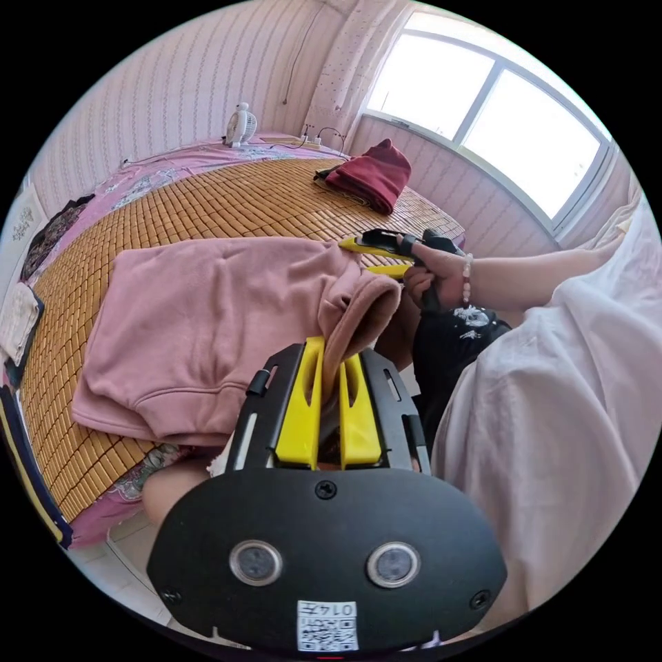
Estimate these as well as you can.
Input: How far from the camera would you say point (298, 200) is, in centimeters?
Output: 63.4cm.
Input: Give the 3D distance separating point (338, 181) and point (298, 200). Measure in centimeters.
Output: 22.5cm.
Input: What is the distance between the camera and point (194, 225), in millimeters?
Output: 455mm.
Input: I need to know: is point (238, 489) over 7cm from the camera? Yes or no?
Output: No.
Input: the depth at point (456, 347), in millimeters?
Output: 338mm.
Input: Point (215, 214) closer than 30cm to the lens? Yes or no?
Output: No.
